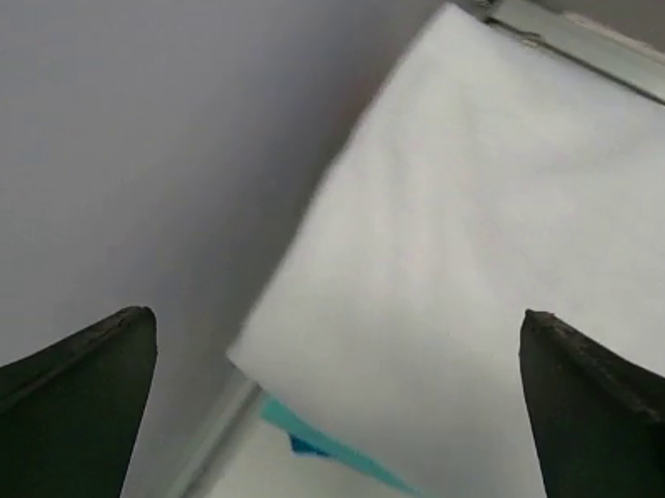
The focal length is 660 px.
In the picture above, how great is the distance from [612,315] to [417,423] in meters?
0.09

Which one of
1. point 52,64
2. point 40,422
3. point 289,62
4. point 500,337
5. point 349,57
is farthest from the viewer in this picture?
point 349,57

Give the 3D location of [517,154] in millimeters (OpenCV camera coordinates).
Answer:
(86, -44, 300)

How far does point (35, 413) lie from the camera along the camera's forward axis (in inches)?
3.88

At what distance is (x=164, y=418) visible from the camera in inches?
15.71

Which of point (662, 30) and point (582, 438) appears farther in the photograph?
point (662, 30)

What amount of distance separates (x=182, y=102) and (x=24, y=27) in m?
0.08

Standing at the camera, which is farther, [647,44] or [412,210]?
[647,44]

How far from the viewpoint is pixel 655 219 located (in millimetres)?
276

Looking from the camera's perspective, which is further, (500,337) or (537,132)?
(537,132)

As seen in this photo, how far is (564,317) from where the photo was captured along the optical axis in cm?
27.0

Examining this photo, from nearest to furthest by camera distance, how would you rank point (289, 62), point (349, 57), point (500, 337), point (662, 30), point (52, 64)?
1. point (52, 64)
2. point (500, 337)
3. point (289, 62)
4. point (349, 57)
5. point (662, 30)

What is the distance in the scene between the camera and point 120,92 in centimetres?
23.4

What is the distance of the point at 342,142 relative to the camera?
393 mm

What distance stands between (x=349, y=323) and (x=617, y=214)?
0.415ft

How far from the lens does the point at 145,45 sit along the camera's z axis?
23.1 cm

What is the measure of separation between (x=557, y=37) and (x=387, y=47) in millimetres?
128

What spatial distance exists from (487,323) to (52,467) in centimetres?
20.3

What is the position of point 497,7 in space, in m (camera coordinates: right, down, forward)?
(0.112, -0.164, 0.438)

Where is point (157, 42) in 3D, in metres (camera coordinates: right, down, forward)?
(-0.062, -0.073, 0.234)

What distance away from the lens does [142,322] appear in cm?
14.4

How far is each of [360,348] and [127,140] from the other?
127 mm

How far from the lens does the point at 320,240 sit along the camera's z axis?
300mm
